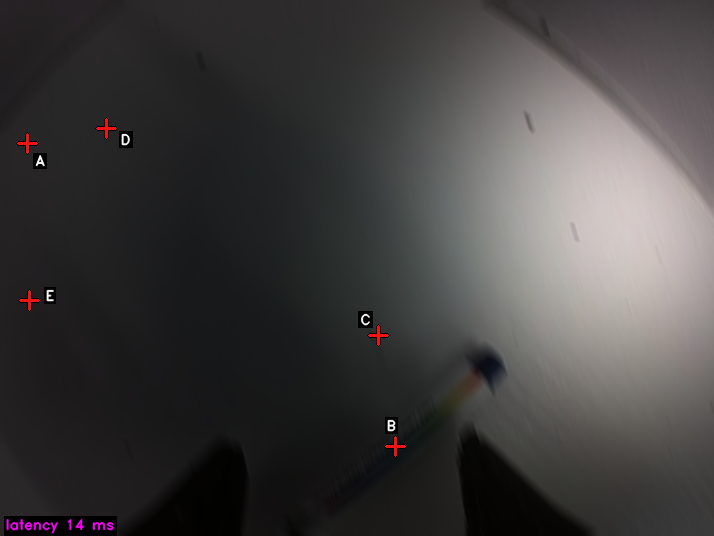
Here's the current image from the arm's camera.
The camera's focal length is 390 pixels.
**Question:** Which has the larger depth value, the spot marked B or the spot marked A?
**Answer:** The spot marked A.

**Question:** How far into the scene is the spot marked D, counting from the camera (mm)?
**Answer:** About 125 mm.

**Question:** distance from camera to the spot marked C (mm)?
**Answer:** About 110 mm.

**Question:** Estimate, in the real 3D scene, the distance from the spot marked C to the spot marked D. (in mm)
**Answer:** About 129 mm.

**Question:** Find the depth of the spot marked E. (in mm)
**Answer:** About 113 mm.

